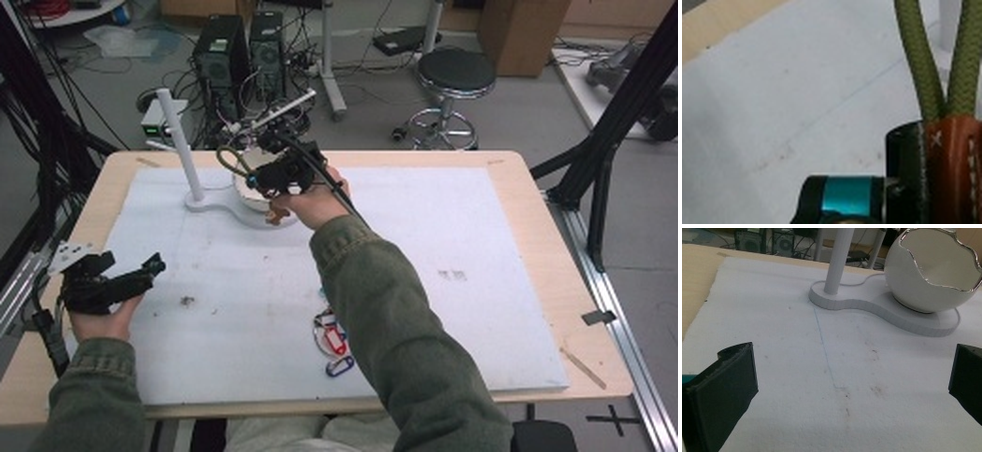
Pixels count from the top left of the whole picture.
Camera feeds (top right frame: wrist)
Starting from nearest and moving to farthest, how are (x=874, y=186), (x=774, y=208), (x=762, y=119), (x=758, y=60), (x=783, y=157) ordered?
(x=874, y=186) → (x=774, y=208) → (x=783, y=157) → (x=762, y=119) → (x=758, y=60)

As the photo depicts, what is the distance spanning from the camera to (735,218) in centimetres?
33.4

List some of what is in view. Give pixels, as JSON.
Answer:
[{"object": "olive rope-loop keychain", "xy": [948, 51]}]

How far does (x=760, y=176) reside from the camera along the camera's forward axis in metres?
0.349

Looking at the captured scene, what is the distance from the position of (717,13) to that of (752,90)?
0.444 feet

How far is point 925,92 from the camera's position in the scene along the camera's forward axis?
0.112 meters

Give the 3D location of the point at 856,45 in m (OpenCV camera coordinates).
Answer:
(0.023, -0.059, 0.401)

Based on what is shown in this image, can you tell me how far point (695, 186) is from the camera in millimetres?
358

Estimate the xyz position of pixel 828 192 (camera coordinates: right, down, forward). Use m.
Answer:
(-0.001, 0.015, 0.085)

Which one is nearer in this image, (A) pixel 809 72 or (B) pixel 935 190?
(B) pixel 935 190

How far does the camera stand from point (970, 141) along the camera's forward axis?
0.101 m

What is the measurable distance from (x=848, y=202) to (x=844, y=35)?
34.1cm

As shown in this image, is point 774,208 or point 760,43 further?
point 760,43

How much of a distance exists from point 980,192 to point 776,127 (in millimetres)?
286

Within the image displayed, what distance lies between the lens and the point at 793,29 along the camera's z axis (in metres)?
0.431

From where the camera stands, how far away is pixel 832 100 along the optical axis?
0.374m

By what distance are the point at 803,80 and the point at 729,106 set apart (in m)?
0.065

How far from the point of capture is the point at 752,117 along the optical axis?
1.257 feet
